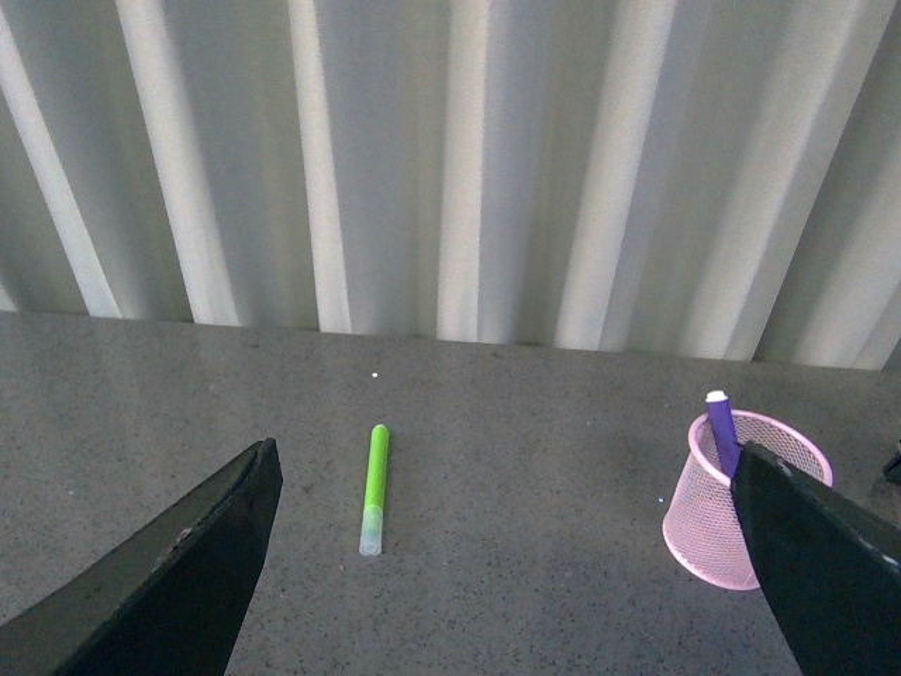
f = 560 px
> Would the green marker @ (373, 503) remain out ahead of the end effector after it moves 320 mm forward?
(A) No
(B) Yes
(A)
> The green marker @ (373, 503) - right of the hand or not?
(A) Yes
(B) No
(B)
